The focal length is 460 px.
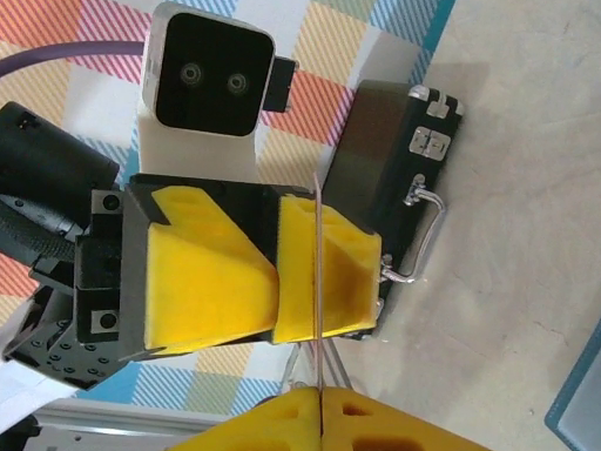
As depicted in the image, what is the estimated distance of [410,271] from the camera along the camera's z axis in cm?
50.4

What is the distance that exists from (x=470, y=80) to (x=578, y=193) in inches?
8.50

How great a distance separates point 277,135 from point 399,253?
26.4 cm

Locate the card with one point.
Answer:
[321,309]

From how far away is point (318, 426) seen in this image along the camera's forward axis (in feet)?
0.237

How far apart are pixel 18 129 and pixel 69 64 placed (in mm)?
430

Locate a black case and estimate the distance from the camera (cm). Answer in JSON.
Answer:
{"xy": [396, 174], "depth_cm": 48.6}

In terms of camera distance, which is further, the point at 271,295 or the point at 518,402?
the point at 518,402

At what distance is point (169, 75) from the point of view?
174 mm

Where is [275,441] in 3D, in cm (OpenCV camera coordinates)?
(-0.4, 3.3, 7.0)

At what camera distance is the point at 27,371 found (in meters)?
0.291

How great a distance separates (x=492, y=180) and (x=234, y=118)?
31.0 cm

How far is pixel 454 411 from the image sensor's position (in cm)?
39.2

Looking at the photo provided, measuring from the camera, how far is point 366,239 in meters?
0.155

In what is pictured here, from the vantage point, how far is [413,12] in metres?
0.647

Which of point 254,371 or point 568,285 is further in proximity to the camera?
point 254,371

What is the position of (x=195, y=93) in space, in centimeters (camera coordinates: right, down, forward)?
(-4.0, -5.1, 18.0)

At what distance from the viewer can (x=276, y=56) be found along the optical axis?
18.4cm

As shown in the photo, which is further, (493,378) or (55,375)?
(493,378)
